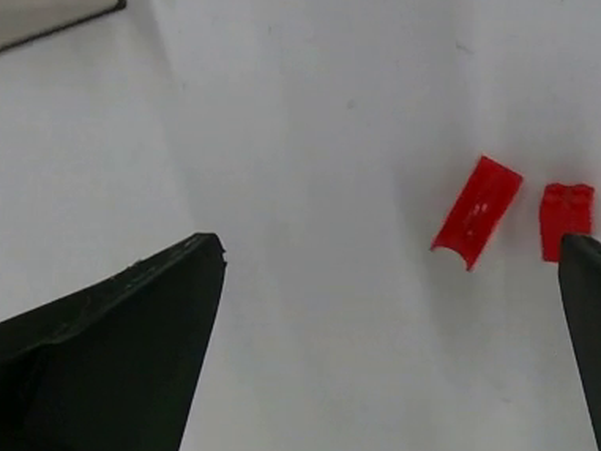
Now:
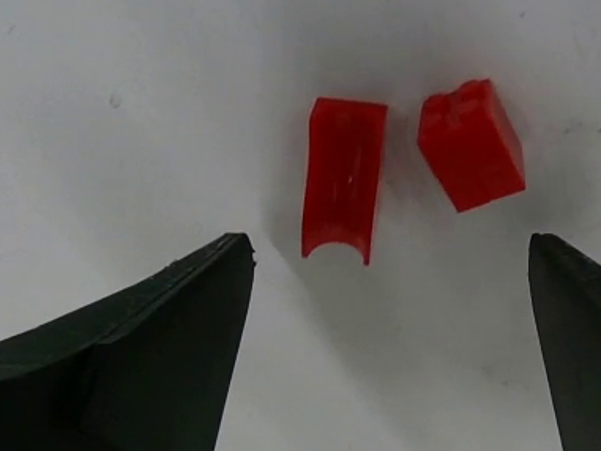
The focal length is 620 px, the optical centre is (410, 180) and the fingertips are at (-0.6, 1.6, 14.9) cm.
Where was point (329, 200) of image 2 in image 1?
[462, 220]
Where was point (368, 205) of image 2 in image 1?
[485, 233]
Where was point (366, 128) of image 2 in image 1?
[505, 185]
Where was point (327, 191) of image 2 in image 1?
[463, 214]
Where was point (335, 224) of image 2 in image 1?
[458, 237]
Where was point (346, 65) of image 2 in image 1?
[510, 143]
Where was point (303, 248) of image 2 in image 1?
[432, 244]
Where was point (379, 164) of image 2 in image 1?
[504, 211]
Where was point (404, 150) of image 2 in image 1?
[524, 209]
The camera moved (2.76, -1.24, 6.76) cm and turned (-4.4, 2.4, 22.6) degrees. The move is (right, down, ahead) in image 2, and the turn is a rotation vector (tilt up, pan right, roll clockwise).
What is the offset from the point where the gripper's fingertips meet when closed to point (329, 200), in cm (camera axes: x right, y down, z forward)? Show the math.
Same point in image 1: (462, 220)
Lens distortion: small
Corrected for the turn = (462, 220) rotated by (4.4, -2.4, -22.6) degrees = (439, 156)
Shift in x = 439 - 329 = 110 px
Pixels from centre = 439 - 410 = 29 px
Depth = (focal length · move right - pixels from centre · move ahead) / shift = (620 · 2.76 - 29 · 6.76) / 110 = (1711.2 - 196.04) / 110 = 1515.16 / 110 = 13.8 cm
Right of the camera = (x - centre x) · depth / focal length = (329 - 410) · 13.8 / 620 = -1.8 cm
Down from the camera = (y - centre y) · depth / focal length = (200 - 180) · 13.8 / 620 = 0.4 cm
From the fingertips = (right, down, depth) - fingertips = (-1.8, 0.4, 13.8) - (-0.6, 1.6, 14.9) = (-1.2, -1.2, -1.1) cm
Would the fingertips close on that exact spot? maybe
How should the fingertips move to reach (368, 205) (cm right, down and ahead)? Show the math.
Same point in image 1: (485, 233)
Lens distortion: small
Corrected for the turn = (485, 233) rotated by (4.4, -2.4, -22.6) degrees = (465, 159)
Shift in x = 465 - 368 = 97 px
Pixels from centre = 465 - 410 = 55 px
Depth = (focal length · move right - pixels from centre · move ahead) / shift = (620 · 2.76 - 55 · 6.76) / 97 = (1711.2 - 371.8) / 97 = 1339.4 / 97 = 13.8 cm
Right of the camera = (x - centre x) · depth / focal length = (368 - 410) · 13.8 / 620 = -0.9 cm
Down from the camera = (y - centre y) · depth / focal length = (205 - 180) · 13.8 / 620 = 0.6 cm
From the fingertips = (right, down, depth) - fingertips = (-0.9, 0.6, 13.8) - (-0.6, 1.6, 14.9) = (-0.3, -1.0, -1.1) cm
Would the fingertips close on that exact spot? maybe
